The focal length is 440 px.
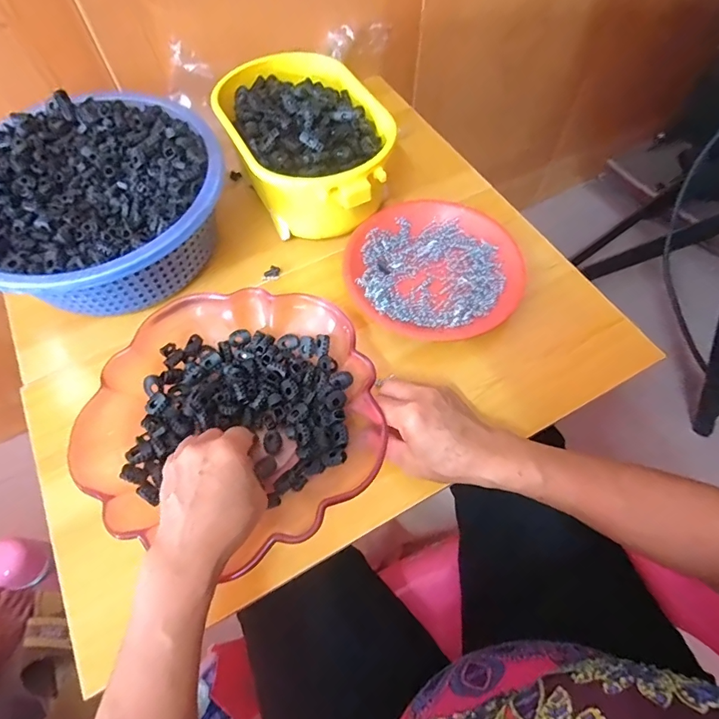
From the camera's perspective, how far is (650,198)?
121.5 cm

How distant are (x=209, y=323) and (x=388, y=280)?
0.651 feet

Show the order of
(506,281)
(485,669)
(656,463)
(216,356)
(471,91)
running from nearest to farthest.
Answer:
(485,669) < (216,356) < (506,281) < (656,463) < (471,91)

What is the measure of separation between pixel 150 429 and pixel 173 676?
0.691 ft

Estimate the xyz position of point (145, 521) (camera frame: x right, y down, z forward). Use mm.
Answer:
(-166, 125, 335)

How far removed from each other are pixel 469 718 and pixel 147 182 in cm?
54.8

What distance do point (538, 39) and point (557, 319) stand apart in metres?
1.079

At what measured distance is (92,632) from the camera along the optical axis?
34.9 cm

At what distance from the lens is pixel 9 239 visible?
1.373 ft

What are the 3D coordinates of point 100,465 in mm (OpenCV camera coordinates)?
(-211, 86, 354)

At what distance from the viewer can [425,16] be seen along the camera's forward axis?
4.425 feet

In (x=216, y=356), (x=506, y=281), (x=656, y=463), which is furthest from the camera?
(x=656, y=463)

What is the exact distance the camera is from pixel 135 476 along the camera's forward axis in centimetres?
36.6

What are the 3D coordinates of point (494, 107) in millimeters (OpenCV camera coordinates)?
(429, -798, 1399)

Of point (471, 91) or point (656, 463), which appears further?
point (471, 91)

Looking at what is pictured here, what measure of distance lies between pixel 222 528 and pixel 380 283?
0.304 meters

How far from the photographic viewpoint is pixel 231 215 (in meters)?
0.577

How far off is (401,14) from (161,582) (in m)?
0.779

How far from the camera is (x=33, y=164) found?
450mm

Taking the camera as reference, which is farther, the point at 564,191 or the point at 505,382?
the point at 564,191

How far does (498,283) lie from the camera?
478 millimetres

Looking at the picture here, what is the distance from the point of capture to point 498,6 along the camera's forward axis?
3.914ft

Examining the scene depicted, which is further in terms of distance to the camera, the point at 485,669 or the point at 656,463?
the point at 656,463
